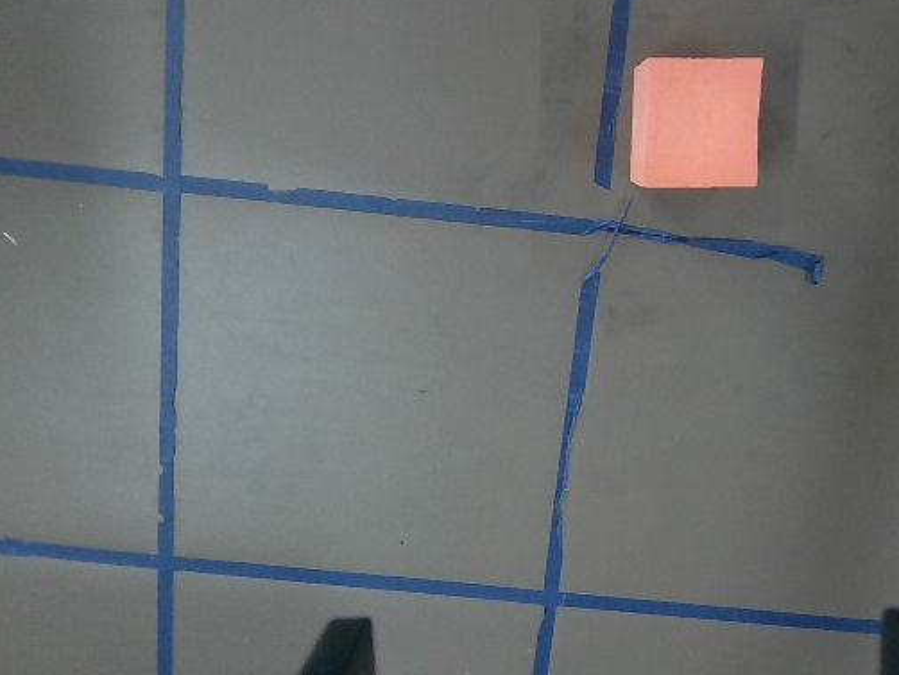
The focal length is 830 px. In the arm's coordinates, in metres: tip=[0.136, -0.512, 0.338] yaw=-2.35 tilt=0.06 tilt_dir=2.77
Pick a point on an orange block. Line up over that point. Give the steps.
Orange block: pixel (693, 102)
Going straight down, the gripper lands at: (572, 343)
Error right in the image ≈ 0.062 m
Error up in the image ≈ 0.130 m
Image right, in the arm's axes = (cos(yaw), sin(yaw)) = (cos(-2.35), sin(-2.35)) = (-0.703, -0.711)
Image up, in the arm's axes = (-sin(yaw), cos(yaw)) = (0.711, -0.703)
Move = error right · image right + error up · image up = 0.062 · (-0.703, -0.711) + 0.130 · (0.711, -0.703) = (0.049, -0.135) m
New position = tip + move = (0.136, -0.512) + (0.049, -0.135) = (0.185, -0.647) m
Length of the move = √(0.049² + (-0.135)²) = 0.144 m
Lined up before moving (within 0.02 m)? 0.144 ≥ 0.02, so no
